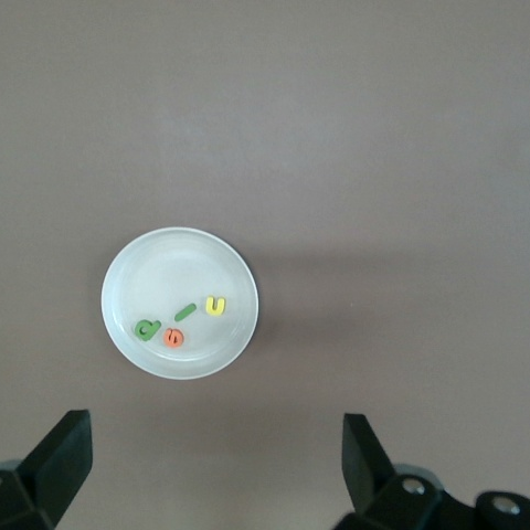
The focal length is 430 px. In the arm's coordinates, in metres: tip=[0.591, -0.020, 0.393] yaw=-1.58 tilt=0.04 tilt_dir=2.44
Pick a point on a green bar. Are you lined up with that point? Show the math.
Green bar: pixel (191, 308)
Spot straight below the gripper: (245, 270)
Gap right in the image ≈ -0.072 m
Gap up in the image ≈ -0.052 m
Image right, in the arm's axes = (cos(yaw), sin(yaw)) = (cos(-1.58), sin(-1.58)) = (-0.009, -1.000)
Image up, in the arm's axes = (-sin(yaw), cos(yaw)) = (1.000, -0.009)
Move = gap right × image right + gap up × image up = -0.072 × (-0.009, -1.000) + (-0.052) × (1.000, -0.009) = (-0.051, 0.072) m
Target = tip + move = (0.591, -0.020) + (-0.051, 0.072) = (0.540, 0.052) m
Distance to move = √((-0.051)² + 0.072²) = 0.088 m
Lined up (within 0.02 m)? 0.088 ≥ 0.02, so no
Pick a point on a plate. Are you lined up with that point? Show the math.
Plate: pixel (178, 292)
Spot straight below the gripper: (245, 270)
Gap right in the image ≈ -0.088 m
Gap up in the image ≈ -0.030 m
Image right, in the arm's axes = (cos(yaw), sin(yaw)) = (cos(-1.58), sin(-1.58)) = (-0.009, -1.000)
Image up, in the arm's axes = (-sin(yaw), cos(yaw)) = (1.000, -0.009)
Move = gap right × image right + gap up × image up = -0.088 × (-0.009, -1.000) + (-0.030) × (1.000, -0.009) = (-0.029, 0.088) m
Target = tip + move = (0.591, -0.020) + (-0.029, 0.088) = (0.562, 0.068) m
Distance to move = √((-0.029)² + 0.088²) = 0.093 m
Lined up (within 0.02 m)? 0.093 ≥ 0.02, so no
